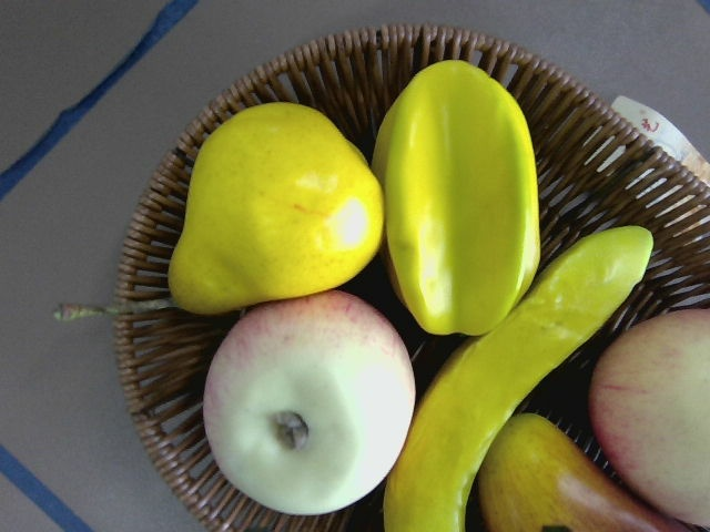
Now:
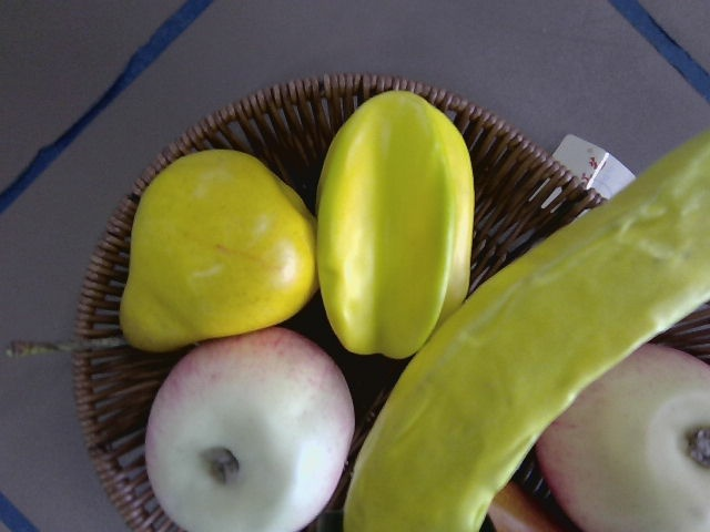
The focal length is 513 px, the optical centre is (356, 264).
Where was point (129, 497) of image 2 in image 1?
[173, 463]
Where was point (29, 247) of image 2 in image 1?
[55, 209]
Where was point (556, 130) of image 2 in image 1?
[605, 91]
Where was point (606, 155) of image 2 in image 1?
[658, 117]
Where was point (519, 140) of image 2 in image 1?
[585, 95]
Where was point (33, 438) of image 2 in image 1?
[63, 409]
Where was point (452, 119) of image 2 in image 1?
[515, 71]
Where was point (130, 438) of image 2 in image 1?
[174, 403]
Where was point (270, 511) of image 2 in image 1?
[339, 477]
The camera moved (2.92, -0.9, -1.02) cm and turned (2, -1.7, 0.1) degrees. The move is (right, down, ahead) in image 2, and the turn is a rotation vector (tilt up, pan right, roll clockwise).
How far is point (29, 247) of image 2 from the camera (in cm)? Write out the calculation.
In image 1: (55, 209)
Lens distortion: small
Corrected for the turn = (55, 209) rotated by (-2, 1.7, -0.1) degrees = (76, 228)
Parallax in x = 76 - 29 = 47 px
Pixels from centre = 76 - 356 = -280 px
Depth = (focal length * move right - pixels from centre * move ahead) / parallax = (513 * 2.92 - (-280) * (-1.02)) / 47 = (1497.96 - 285.6) / 47 = 1212.36 / 47 = 25.8 cm
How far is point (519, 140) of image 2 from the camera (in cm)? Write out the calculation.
In image 1: (585, 95)
Lens distortion: small
Corrected for the turn = (585, 95) rotated by (-2, 1.7, -0.1) degrees = (601, 112)
Parallax in x = 601 - 519 = 82 px
Pixels from centre = 601 - 356 = 245 px
Depth = (focal length * move right - pixels from centre * move ahead) / parallax = (513 * 2.92 - 245 * (-1.02)) / 82 = (1497.96 - (-249.9)) / 82 = 1747.86 / 82 = 21.3 cm
